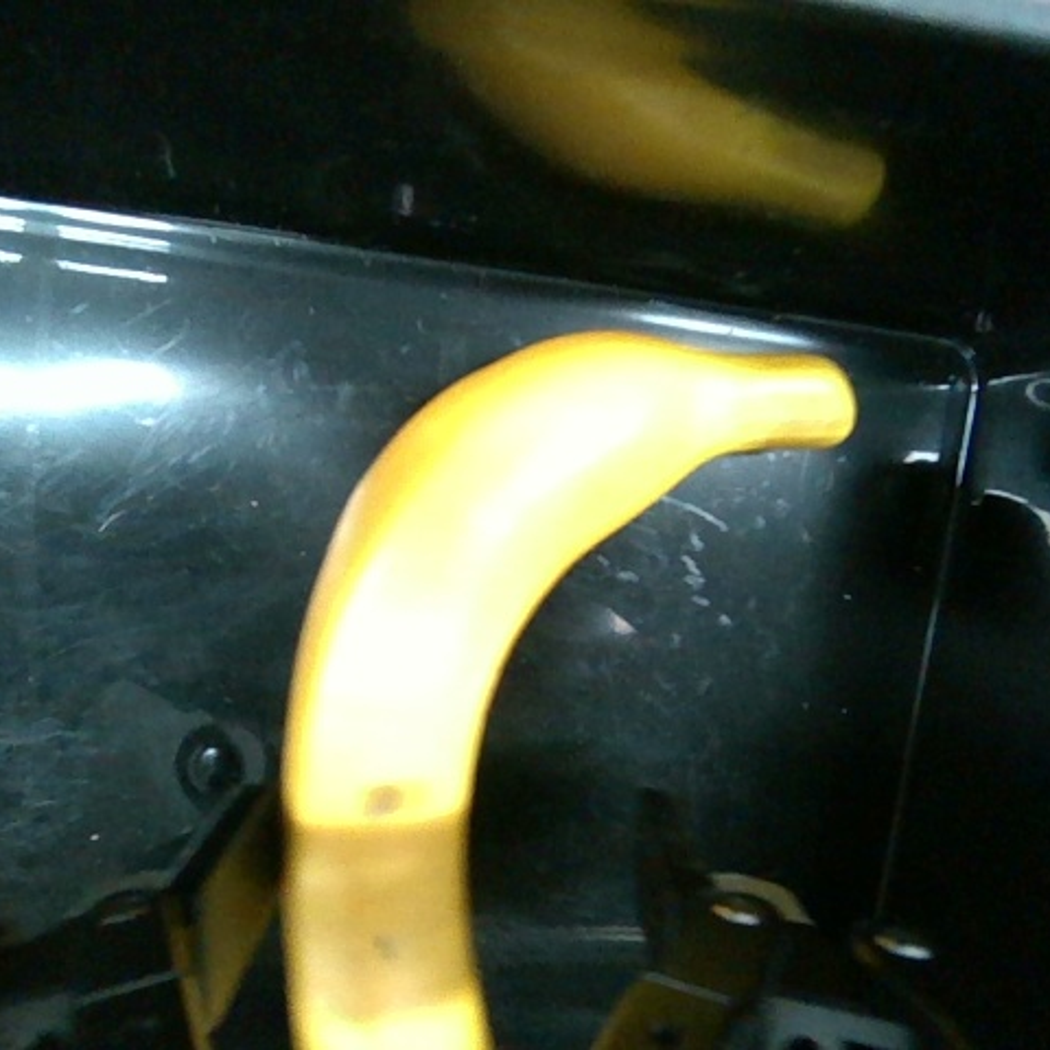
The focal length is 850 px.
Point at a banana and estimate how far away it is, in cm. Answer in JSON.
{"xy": [460, 591], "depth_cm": 14.1}
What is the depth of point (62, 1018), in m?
0.102
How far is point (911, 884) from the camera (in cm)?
18.3
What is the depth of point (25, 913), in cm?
17.7
